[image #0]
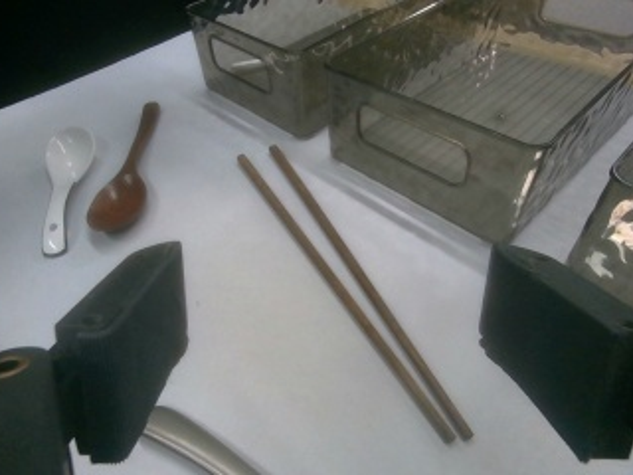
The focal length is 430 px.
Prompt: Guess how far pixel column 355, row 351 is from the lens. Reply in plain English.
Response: Somewhere near 23.1 cm.

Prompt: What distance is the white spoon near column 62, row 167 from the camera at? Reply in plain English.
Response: 34.4 cm.

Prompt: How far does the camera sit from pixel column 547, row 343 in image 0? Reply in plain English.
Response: Its depth is about 8.2 cm.

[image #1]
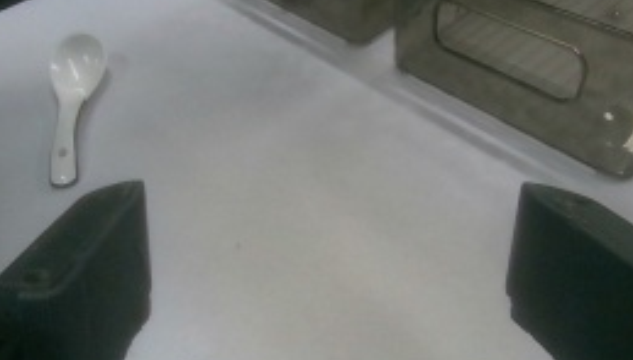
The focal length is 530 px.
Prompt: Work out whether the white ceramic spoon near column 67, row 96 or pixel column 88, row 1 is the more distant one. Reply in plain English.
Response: The more distant is pixel column 88, row 1.

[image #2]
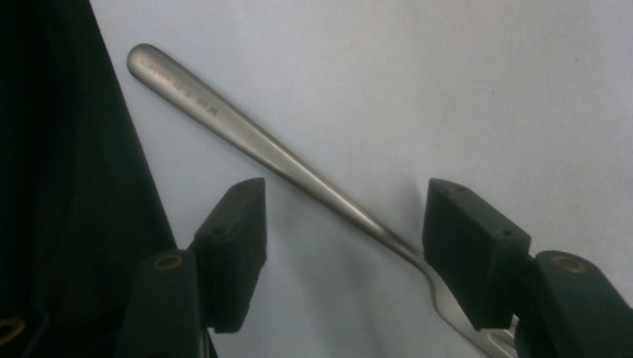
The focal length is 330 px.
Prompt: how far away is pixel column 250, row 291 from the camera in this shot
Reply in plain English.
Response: It's roughly 7.8 cm from the lens.

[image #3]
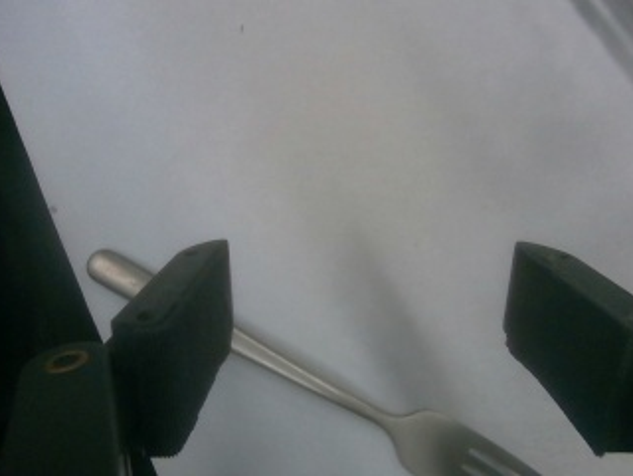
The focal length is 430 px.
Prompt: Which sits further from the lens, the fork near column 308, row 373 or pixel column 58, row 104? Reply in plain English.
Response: The more distant is pixel column 58, row 104.

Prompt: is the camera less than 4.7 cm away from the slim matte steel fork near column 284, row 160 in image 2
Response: Nope

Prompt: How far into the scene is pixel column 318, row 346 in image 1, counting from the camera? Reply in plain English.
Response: That's 22.4 cm.

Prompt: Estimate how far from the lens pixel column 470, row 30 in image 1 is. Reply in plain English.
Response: That's 35.7 cm.

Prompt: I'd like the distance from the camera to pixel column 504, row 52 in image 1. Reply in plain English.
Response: 33.9 cm.

